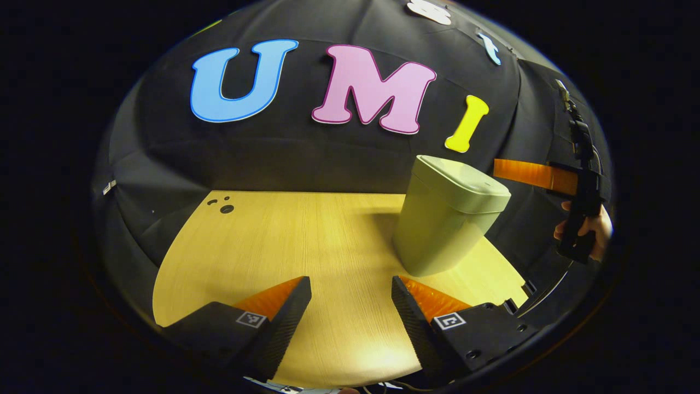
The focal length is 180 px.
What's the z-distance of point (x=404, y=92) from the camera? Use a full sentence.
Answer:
From where the picture was taken, point (x=404, y=92) is about 40.7cm away.
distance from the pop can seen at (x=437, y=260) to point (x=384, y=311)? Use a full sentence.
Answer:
I can't tell, because I don't see any pop can.
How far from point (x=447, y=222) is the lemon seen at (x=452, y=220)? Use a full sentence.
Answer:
I'd need a view that shows the lemon, and this one doesn't.
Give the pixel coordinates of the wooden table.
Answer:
(x=284, y=246)
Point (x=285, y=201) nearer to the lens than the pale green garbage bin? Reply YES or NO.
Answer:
NO.
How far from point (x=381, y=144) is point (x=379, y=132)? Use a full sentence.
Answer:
Going straight from point (x=379, y=132) to point (x=381, y=144) covers 5.1cm.
